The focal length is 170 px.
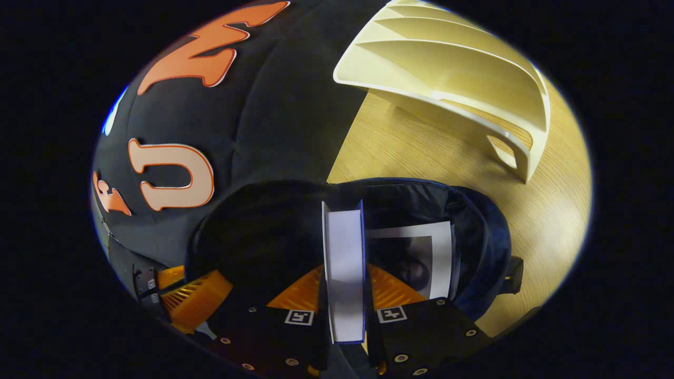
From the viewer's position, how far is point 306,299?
0.088 meters

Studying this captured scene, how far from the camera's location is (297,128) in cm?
39.9

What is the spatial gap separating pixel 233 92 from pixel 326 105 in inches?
9.37

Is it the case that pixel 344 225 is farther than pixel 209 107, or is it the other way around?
pixel 209 107

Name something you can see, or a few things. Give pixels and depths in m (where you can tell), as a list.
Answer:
- schoolbag [474,231]
- blue-covered book [344,252]: 0.128 m

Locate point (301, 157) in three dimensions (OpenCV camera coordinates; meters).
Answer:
(-0.100, -0.117, 0.464)

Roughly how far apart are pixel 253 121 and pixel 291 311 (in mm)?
412

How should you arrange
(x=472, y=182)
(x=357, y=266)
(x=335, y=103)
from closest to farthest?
1. (x=357, y=266)
2. (x=472, y=182)
3. (x=335, y=103)

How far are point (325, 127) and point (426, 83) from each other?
0.987 feet

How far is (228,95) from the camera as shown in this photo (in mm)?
250

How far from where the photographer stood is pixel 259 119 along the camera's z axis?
334 millimetres

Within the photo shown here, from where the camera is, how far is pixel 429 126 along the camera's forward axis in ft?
0.772

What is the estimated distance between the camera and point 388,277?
0.361ft

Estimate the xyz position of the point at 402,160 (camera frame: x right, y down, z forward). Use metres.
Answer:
(0.122, -0.071, 0.294)

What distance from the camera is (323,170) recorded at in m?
0.531

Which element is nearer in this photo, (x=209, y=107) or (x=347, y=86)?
(x=209, y=107)

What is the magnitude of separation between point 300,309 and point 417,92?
12.97 inches

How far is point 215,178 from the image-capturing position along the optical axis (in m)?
0.383
